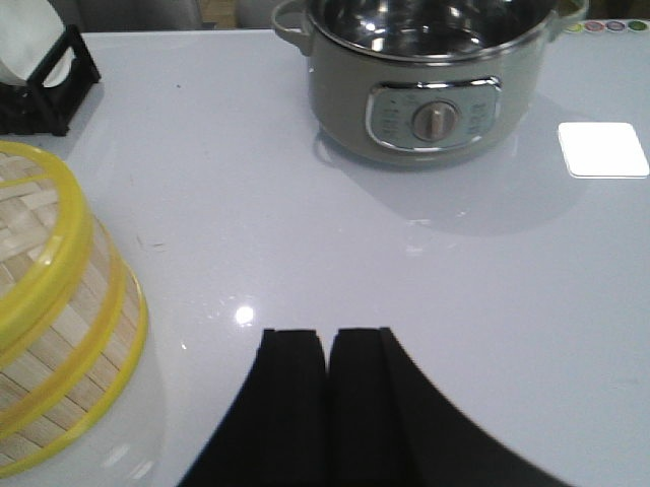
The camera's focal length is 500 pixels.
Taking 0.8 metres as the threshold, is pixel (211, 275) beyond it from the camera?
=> no
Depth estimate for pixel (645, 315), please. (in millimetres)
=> Somewhere near 417 millimetres.
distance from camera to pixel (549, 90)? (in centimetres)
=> Around 61.0 centimetres.
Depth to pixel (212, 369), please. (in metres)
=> Looks like 0.412 metres.
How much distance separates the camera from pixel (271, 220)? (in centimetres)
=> About 51.0 centimetres from the camera.
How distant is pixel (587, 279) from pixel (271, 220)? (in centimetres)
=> Around 29.7 centimetres.
